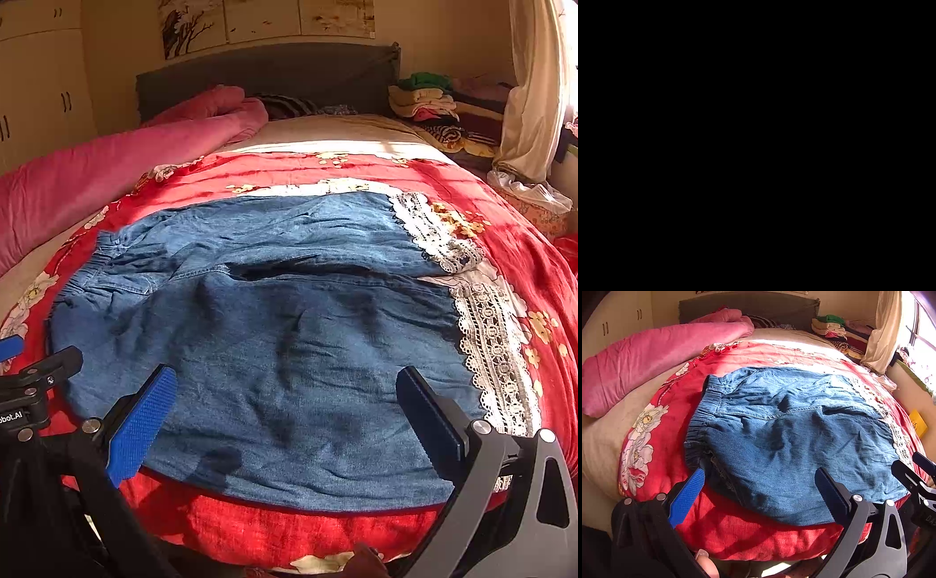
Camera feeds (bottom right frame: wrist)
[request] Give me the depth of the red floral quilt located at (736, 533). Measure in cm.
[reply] It's roughly 13.0 centimeters from the lens.
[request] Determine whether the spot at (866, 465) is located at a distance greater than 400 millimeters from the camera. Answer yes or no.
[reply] no
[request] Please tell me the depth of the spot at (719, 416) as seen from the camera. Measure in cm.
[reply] Its depth is about 21.0 centimeters.
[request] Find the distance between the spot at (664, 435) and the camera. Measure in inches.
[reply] It's about 7.8 inches away.
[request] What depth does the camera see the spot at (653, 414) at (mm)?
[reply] Depth: 247 millimeters.
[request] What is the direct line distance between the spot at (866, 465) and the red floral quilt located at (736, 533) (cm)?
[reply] About 22.7 centimeters.
